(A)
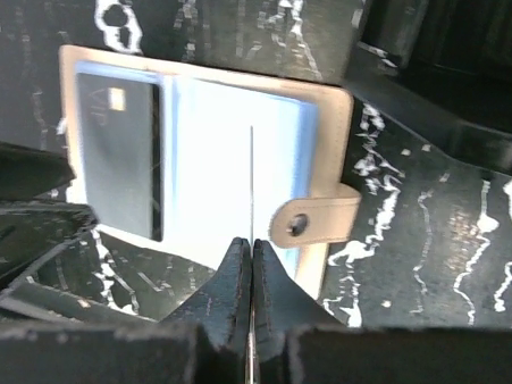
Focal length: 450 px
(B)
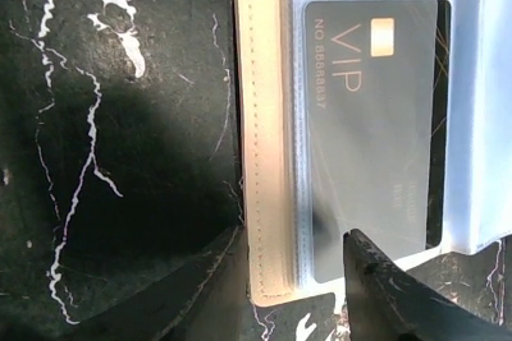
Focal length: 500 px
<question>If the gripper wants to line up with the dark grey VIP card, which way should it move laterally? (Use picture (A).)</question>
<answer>left</answer>
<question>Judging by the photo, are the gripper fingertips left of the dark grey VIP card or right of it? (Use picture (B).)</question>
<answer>left</answer>
